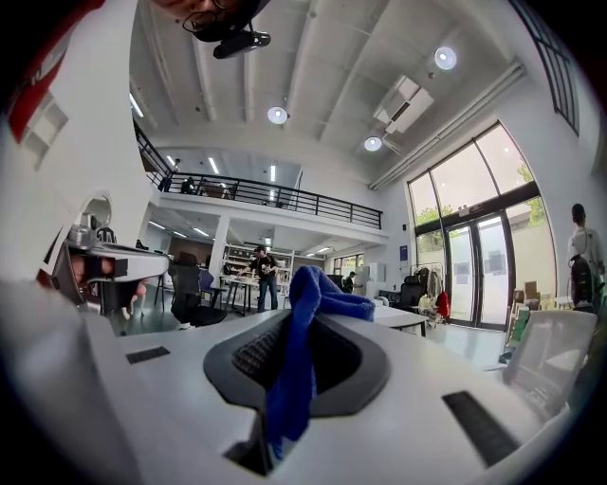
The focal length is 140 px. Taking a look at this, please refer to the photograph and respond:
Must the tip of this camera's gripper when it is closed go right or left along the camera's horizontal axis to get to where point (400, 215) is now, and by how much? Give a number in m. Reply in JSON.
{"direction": "right", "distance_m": 3.196}

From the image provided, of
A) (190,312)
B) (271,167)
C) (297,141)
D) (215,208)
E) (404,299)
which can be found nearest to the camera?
(190,312)

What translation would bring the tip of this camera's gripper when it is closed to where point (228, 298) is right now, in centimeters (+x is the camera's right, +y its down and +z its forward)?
(-160.9, 120.6, 260.2)

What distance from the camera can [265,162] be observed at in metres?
5.642

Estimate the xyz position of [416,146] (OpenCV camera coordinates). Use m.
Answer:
(3.358, -2.791, 3.140)

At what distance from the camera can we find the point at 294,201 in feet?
14.447

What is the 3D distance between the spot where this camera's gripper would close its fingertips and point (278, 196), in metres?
4.505

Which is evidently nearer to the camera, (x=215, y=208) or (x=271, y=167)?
(x=215, y=208)

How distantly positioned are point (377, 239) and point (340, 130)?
401.3cm

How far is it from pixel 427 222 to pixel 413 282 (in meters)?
2.342

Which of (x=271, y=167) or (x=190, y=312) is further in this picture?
(x=271, y=167)

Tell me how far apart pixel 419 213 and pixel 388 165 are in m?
2.157

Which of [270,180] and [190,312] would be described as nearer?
[190,312]

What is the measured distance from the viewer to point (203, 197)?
11.657ft

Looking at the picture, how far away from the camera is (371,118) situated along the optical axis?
3470mm

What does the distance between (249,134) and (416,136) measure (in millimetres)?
5519

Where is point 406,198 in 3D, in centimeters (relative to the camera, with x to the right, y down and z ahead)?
(332.5, -134.8, 397.6)

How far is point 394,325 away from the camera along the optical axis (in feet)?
3.084

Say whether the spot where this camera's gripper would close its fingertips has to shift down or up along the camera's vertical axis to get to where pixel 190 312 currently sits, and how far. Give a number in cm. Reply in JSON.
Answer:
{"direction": "down", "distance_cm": 80.7}

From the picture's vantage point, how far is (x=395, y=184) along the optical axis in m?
4.483

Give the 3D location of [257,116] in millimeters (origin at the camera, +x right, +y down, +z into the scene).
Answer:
(-1665, -4404, 4045)

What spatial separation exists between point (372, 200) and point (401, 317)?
4.921 metres

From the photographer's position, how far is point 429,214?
11.000 feet

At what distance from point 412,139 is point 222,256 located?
6.641 meters

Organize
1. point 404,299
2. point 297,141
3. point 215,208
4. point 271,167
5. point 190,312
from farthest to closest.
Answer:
point 271,167 > point 297,141 > point 215,208 > point 404,299 > point 190,312

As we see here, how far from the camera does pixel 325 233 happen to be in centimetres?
421.6

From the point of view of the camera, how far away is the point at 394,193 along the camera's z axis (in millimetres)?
4496
